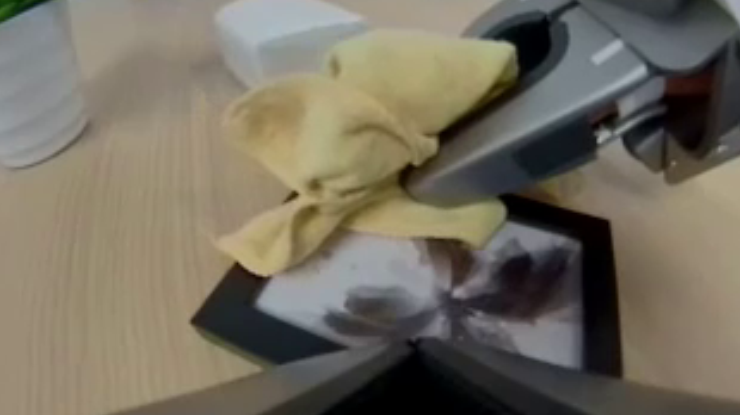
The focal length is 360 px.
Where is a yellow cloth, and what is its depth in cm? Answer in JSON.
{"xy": [335, 134], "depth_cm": 11.3}
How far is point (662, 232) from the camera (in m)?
0.180
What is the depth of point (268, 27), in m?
0.230
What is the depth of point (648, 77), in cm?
10.0
